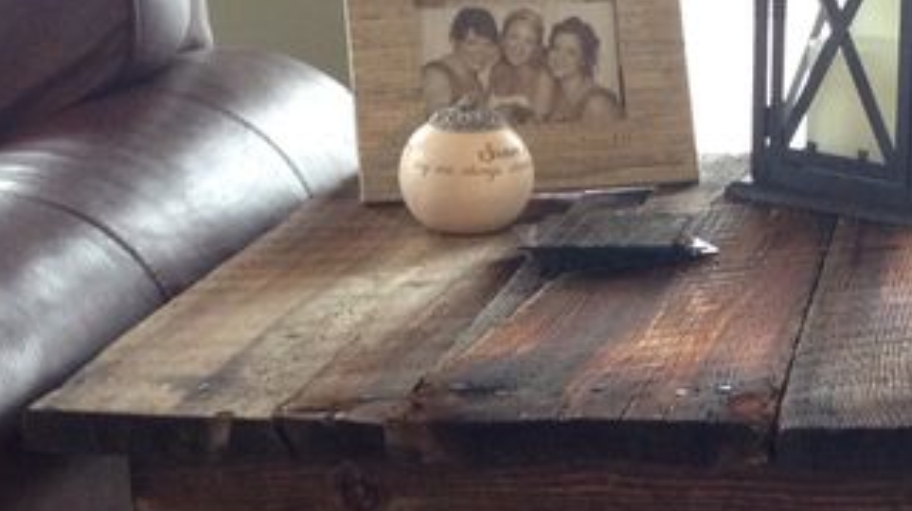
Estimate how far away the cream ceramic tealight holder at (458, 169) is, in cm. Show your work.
Edges: (397, 172), (535, 172)
Real size ≈ 9.7 cm
Size in the image = 535 - 397 = 138 px
Focal length ≈ 2190 px
Depth = focal length * real size / size in the image = 2190 * 9.7 / 138 = 153.9 cm
